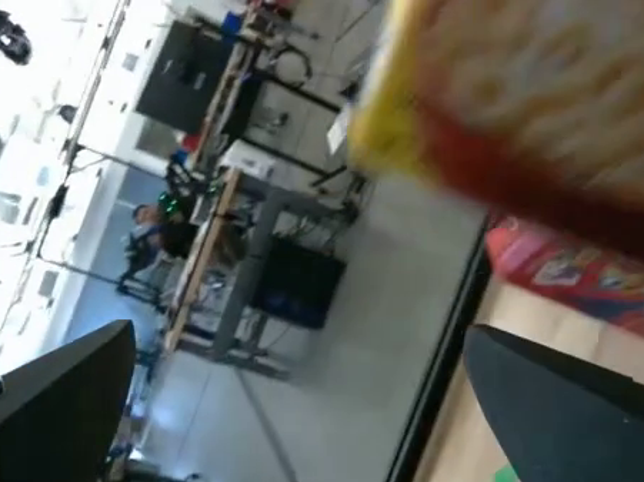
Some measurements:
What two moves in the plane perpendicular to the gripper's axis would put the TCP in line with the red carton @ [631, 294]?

right: 8.4 in and down: 2.2 in

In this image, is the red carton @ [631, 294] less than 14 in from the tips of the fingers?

yep

